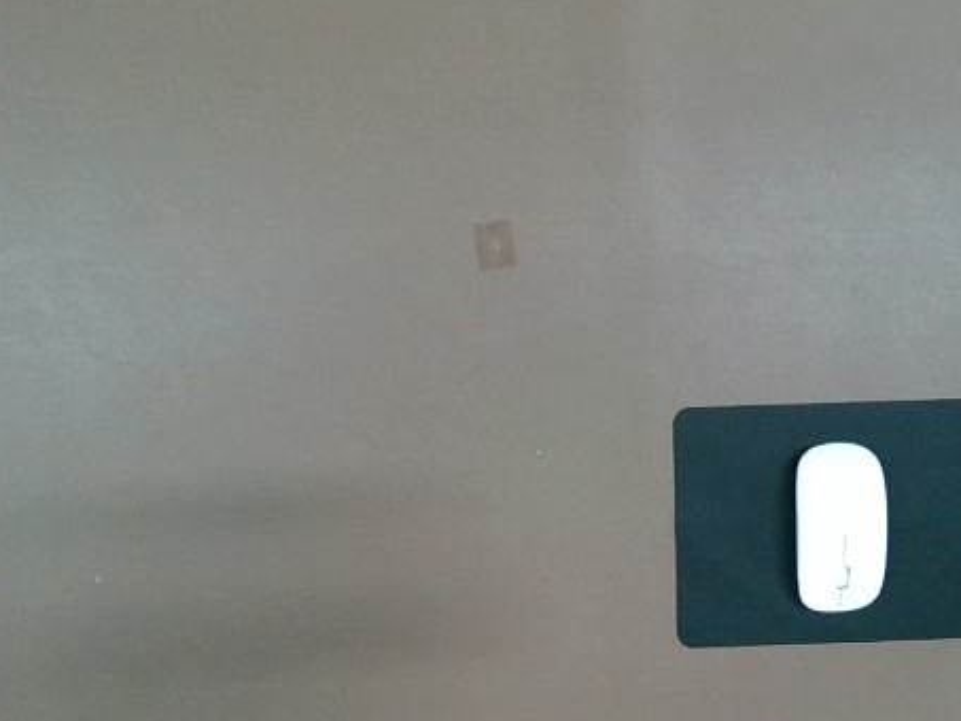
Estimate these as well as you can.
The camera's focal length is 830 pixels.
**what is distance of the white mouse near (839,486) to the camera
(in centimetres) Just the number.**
53.0

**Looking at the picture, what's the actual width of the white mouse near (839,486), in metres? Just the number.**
0.058

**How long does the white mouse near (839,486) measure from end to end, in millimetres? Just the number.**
110

